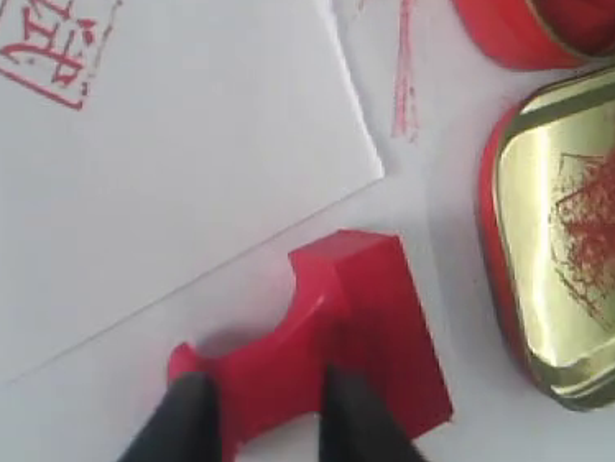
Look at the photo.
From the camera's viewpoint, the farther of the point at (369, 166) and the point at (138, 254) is the point at (369, 166).
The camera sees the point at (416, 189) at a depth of 0.190 metres.
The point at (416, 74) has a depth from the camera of 0.190 metres.
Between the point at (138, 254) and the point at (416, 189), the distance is 0.071 metres.
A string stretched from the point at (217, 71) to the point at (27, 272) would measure 0.054 metres.
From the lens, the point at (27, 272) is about 0.140 metres away.
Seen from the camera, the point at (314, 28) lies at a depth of 0.174 metres.
